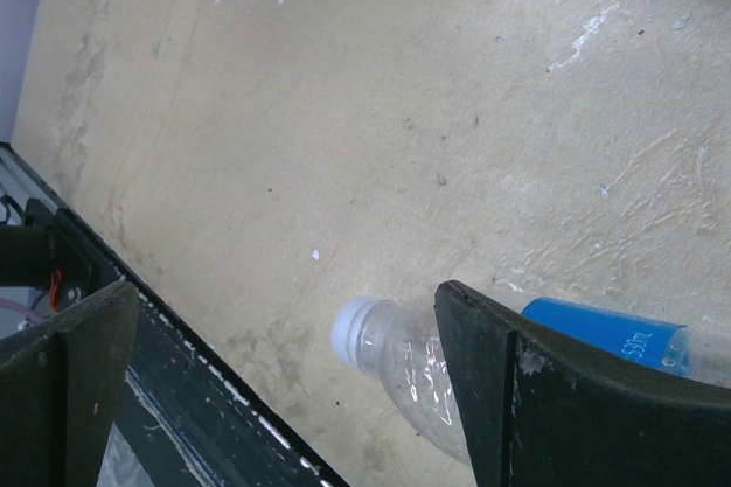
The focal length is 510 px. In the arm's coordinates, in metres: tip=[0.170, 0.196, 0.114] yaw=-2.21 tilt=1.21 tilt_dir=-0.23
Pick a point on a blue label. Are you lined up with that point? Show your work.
Blue label: at (633, 338)
Spot straight below the gripper: (460, 294)
Offset right in the picture ≈ 0.075 m
Offset up in the picture ≈ -0.013 m
Picture right, in the arm's axes = (cos(yaw), sin(yaw)) = (cos(-2.21), sin(-2.21)) = (-0.597, -0.803)
Picture up, in the arm's axes = (-sin(yaw), cos(yaw)) = (0.803, -0.597)
Move = offset right * picture right + offset up * picture up = 0.075 * (-0.597, -0.803) + (-0.013) * (0.803, -0.597) = (-0.055, -0.052) m
Goal = tip + move = (0.170, 0.196) + (-0.055, -0.052) = (0.115, 0.144) m
Length of the move = sqrt((-0.055)^2 + (-0.052)^2) = 0.076 m
Lined up (within 0.02 m)? 0.076 >= 0.02, so no
